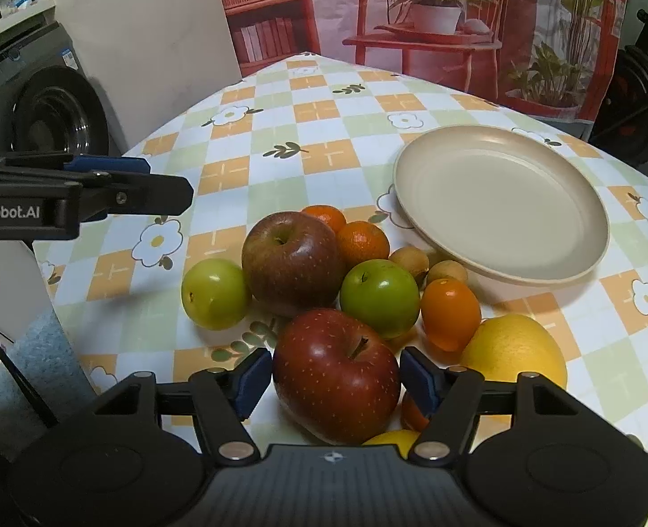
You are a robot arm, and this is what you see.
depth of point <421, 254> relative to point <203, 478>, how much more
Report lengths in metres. 0.17
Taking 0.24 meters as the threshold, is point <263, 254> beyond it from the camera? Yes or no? No
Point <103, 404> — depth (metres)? 0.07
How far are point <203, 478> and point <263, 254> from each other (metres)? 0.15
